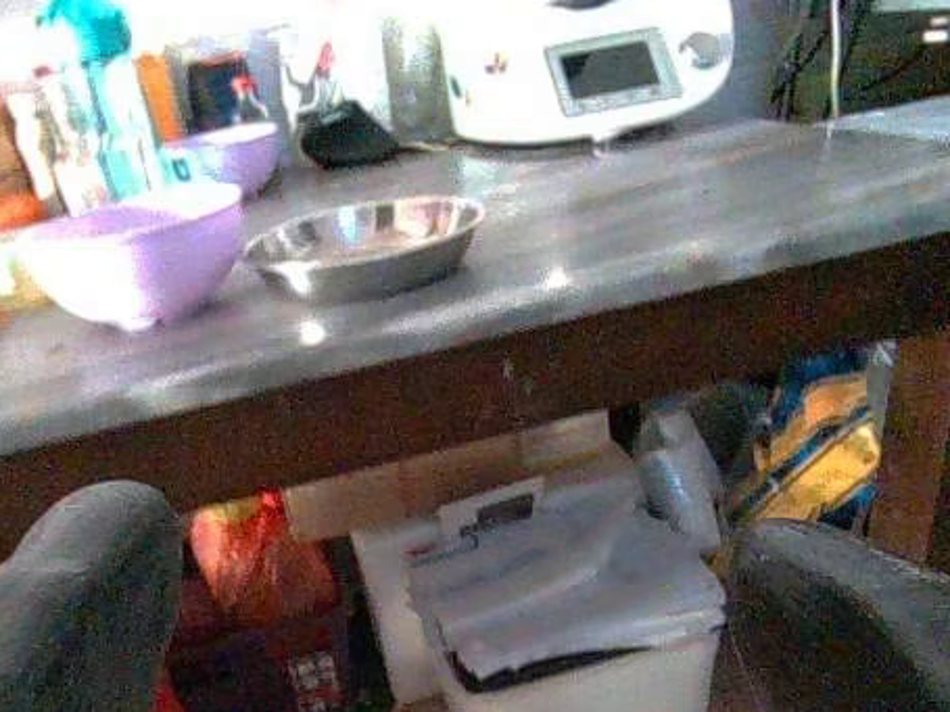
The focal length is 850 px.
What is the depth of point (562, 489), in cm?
108.5
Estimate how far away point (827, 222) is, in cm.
49.3
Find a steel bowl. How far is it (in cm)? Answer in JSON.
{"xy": [307, 270], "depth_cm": 48.8}
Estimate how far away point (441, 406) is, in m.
0.51
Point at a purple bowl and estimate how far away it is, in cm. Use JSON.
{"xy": [136, 264], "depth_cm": 48.6}
